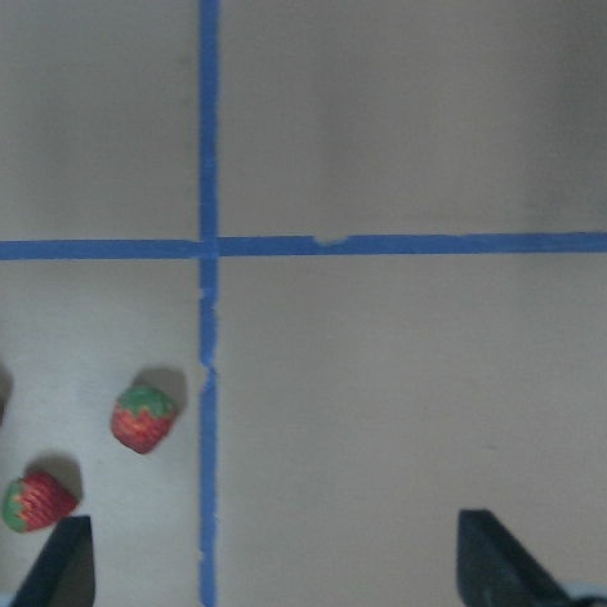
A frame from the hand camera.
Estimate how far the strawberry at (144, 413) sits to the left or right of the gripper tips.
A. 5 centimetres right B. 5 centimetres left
B.

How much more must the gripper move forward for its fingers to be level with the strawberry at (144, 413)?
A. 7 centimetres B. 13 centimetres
B.

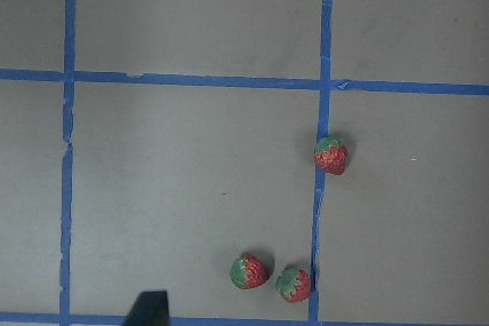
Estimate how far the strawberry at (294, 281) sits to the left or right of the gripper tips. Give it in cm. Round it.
1 centimetre left

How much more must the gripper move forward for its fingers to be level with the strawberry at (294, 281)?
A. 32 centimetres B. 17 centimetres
A.

